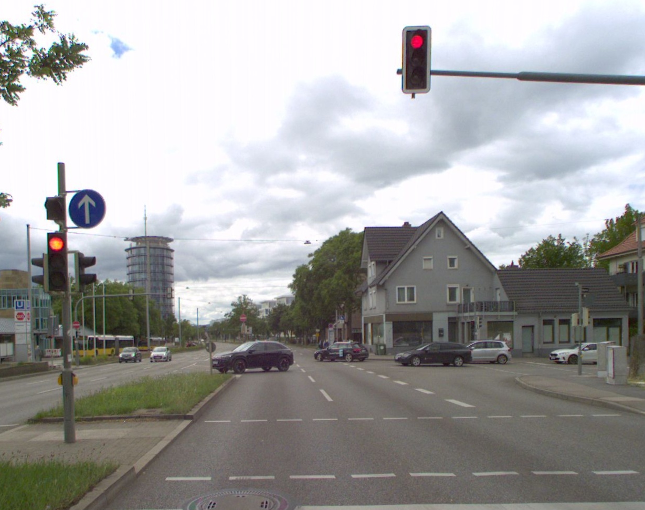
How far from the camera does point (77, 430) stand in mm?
7461

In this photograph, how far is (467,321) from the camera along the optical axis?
43209 mm

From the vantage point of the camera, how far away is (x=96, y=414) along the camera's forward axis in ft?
30.7

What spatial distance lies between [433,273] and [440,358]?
612 inches

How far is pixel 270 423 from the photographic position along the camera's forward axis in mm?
9063

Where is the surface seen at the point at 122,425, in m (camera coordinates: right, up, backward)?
(-3.65, -3.03, -8.60)

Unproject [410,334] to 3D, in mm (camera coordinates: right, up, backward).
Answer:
(8485, -7951, -50846)

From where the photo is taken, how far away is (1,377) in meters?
25.6

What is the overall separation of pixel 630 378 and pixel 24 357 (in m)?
33.5

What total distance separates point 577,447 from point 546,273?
4046 centimetres

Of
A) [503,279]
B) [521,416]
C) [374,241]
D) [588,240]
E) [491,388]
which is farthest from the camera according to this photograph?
[588,240]

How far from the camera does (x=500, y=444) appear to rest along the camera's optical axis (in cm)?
731

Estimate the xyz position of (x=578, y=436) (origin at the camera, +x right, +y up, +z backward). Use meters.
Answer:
(3.93, -2.80, -7.95)

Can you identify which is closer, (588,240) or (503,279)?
(503,279)

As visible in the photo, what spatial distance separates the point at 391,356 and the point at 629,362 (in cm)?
2629

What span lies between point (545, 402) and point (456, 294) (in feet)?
109

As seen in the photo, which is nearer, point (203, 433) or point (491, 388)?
point (203, 433)

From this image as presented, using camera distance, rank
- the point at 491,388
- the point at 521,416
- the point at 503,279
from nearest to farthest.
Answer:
the point at 521,416, the point at 491,388, the point at 503,279

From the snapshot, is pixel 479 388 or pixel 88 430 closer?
pixel 88 430

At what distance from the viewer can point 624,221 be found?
58.2 meters

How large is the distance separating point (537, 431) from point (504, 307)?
3396 cm

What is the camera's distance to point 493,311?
40566 millimetres

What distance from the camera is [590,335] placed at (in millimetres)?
41350
